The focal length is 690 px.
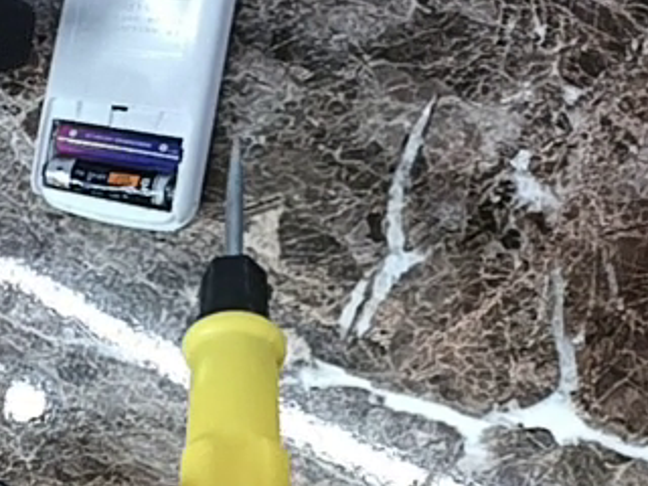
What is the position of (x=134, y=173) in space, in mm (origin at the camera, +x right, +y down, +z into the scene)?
(-56, -21, 199)

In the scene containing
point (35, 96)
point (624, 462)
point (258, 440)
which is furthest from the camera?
point (35, 96)

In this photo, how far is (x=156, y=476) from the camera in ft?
0.706

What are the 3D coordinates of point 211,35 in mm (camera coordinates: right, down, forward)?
(-32, -59, 191)

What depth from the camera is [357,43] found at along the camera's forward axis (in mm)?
201

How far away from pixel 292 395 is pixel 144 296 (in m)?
0.056

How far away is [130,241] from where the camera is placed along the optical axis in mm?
213

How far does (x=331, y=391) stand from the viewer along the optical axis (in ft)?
0.674

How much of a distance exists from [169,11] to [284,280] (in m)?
0.087

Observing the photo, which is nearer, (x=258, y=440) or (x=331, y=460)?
(x=258, y=440)

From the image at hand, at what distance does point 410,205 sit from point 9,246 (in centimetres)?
13.4

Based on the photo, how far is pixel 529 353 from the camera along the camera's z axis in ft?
0.644

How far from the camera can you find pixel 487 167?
196 millimetres

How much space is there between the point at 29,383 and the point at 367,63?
0.507 ft

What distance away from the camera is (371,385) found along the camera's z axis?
0.204 m

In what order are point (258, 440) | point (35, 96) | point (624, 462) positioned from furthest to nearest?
point (35, 96) → point (624, 462) → point (258, 440)

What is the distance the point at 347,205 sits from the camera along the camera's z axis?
20.3 cm

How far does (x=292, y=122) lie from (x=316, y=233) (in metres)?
0.034

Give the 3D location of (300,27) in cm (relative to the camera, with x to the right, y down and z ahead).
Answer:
(-0.6, -6.5, 20.3)

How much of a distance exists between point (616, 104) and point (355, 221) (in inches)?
3.36

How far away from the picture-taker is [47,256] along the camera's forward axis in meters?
0.218

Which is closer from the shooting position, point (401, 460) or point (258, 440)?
point (258, 440)
